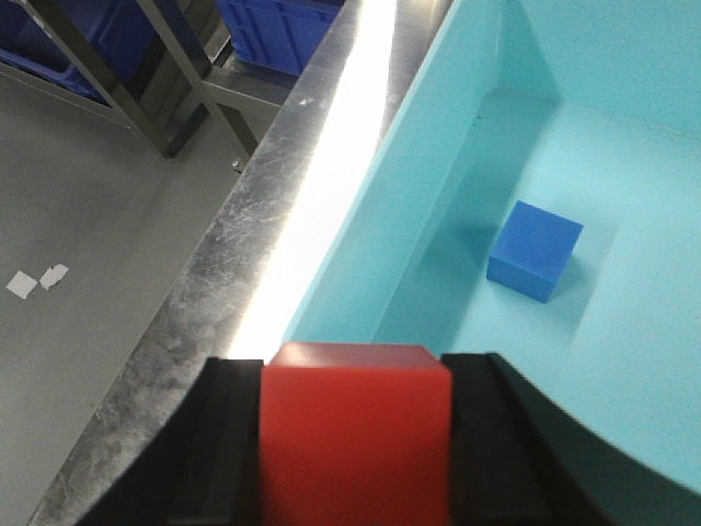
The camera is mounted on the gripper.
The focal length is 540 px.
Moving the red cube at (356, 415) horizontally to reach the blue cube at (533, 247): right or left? right
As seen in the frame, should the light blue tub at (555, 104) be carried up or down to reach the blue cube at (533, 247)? down
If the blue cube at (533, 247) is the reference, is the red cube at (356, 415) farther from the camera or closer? closer
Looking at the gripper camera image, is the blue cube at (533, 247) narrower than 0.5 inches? no
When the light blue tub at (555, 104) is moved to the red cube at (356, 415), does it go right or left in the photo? left
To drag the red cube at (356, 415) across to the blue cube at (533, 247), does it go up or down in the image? up
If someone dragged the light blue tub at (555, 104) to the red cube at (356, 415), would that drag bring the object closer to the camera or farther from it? closer
